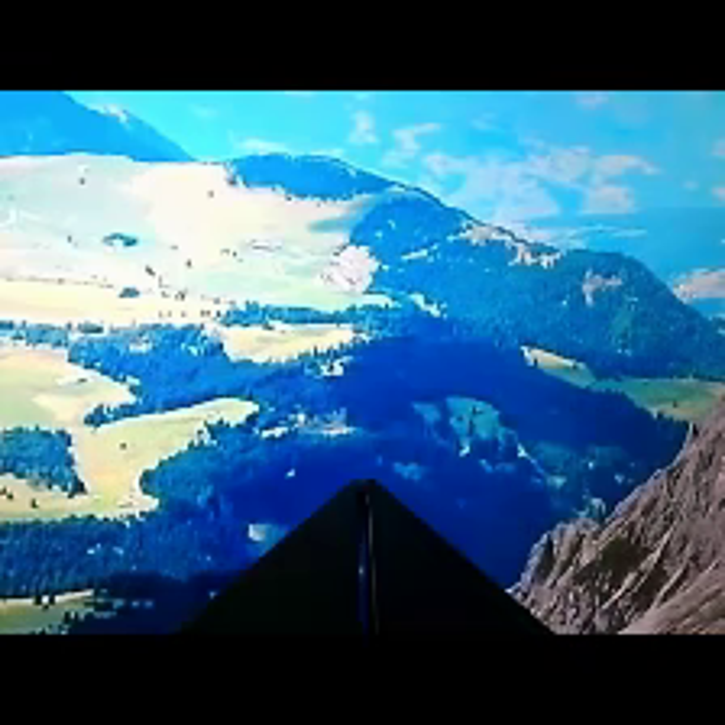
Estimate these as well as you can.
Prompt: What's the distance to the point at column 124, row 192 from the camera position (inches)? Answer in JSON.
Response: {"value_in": 12.6}

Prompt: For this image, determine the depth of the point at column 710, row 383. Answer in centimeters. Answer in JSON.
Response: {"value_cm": 35.1}

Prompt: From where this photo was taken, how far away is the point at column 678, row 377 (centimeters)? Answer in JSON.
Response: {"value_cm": 34.9}

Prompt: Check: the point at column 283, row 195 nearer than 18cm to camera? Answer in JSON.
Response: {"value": false}

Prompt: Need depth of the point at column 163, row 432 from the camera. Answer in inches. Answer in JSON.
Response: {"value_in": 12.4}

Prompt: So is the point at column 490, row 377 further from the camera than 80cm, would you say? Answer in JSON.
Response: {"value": false}

